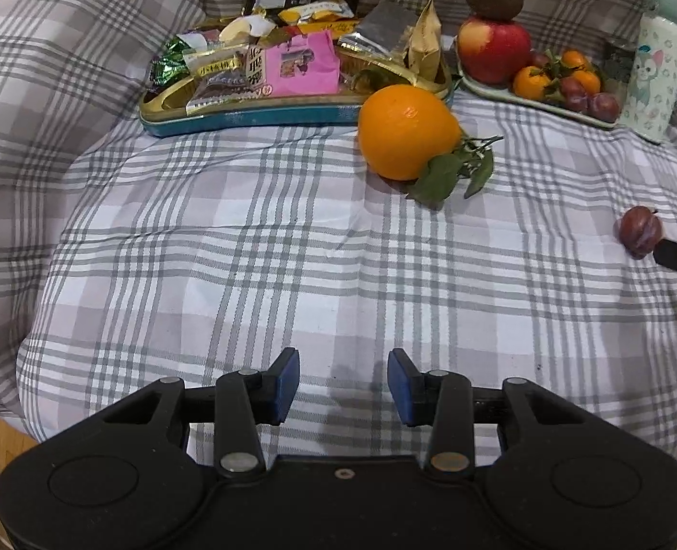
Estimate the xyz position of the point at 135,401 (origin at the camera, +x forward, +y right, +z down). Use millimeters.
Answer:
(80, -54, 34)

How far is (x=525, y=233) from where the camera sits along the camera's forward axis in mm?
224

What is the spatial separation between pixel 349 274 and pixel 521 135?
204 millimetres

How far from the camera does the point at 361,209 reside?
0.785ft

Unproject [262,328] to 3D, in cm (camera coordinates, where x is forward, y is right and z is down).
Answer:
(20.6, -4.4, 3.1)

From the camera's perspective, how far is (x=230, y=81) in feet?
0.85

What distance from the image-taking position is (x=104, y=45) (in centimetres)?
24.7

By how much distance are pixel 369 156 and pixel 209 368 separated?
0.17 m

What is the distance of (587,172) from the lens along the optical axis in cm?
25.1

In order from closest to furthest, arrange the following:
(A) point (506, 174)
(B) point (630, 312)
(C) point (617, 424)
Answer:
(C) point (617, 424) < (B) point (630, 312) < (A) point (506, 174)

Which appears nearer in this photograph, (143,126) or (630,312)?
(630,312)

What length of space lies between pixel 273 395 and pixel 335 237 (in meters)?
0.14

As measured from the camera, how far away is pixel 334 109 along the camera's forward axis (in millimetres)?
266

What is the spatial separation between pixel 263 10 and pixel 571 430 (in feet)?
1.43

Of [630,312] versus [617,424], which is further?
[630,312]

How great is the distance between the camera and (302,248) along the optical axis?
229 millimetres

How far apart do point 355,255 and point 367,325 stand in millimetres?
46

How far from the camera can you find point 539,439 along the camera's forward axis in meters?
0.06

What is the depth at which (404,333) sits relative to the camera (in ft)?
0.66

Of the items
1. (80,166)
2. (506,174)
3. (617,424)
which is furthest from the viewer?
(80,166)

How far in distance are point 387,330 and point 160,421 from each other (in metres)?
0.15

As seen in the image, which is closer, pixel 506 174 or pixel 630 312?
pixel 630 312

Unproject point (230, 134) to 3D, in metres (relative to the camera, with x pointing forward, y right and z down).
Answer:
(0.282, -0.093, -0.121)
